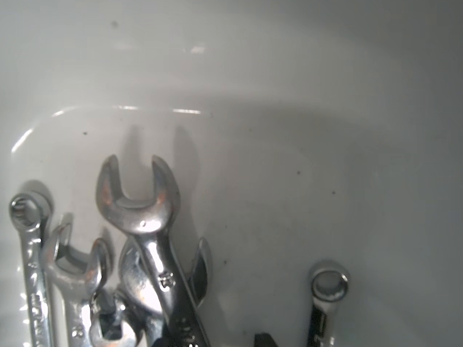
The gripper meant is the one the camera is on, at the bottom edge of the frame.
[INFO] in-plane offset from the gripper's centerline to the small wrench at [117, 329] (mm): left 36 and up 1
[INFO] Fingers up or down in cam image for the open-ended wrench at [78, 276]: up
[INFO] the open-ended wrench at [78, 276] forward separation from the fingertips along the tool axis (mm): 12
[INFO] hand lateral shift for the open-ended wrench at [78, 276] (mm): left 51
